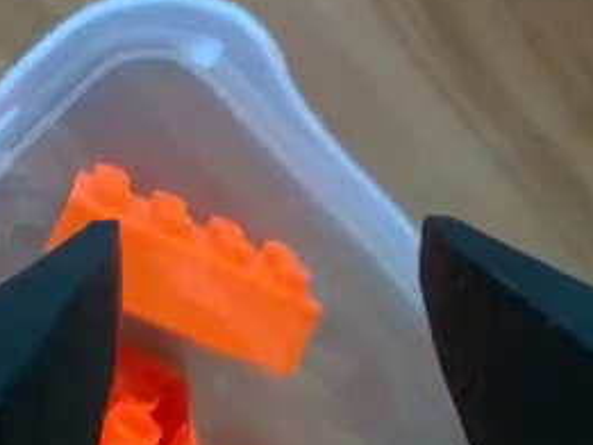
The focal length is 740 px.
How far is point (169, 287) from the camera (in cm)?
17.3
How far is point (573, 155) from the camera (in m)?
0.217
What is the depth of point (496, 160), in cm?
21.4
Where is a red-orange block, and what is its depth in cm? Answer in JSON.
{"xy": [219, 289], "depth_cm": 17.5}
